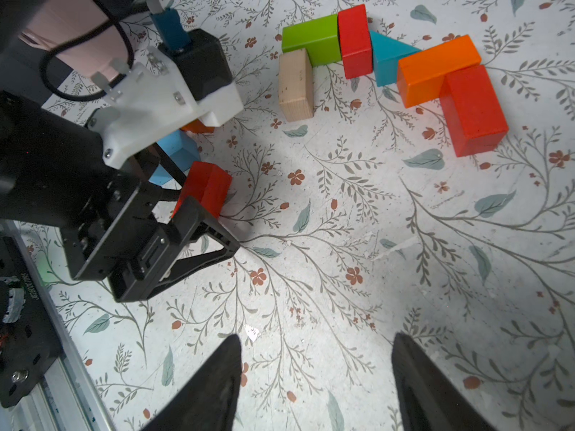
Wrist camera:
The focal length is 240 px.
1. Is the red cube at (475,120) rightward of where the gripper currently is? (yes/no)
Yes
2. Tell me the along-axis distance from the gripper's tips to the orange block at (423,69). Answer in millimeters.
174
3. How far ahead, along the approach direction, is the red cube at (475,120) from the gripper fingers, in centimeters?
13.2
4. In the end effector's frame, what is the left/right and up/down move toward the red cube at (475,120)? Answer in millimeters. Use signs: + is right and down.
117, -63
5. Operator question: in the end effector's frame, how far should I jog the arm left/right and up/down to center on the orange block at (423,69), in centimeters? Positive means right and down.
8.6, -9.7
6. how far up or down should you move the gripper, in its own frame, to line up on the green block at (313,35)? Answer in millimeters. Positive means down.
-128
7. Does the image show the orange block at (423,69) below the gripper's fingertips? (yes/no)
No
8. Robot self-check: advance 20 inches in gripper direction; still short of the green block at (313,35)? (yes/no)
No
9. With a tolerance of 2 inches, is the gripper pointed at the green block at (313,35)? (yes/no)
No
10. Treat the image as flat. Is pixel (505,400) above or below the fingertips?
Below
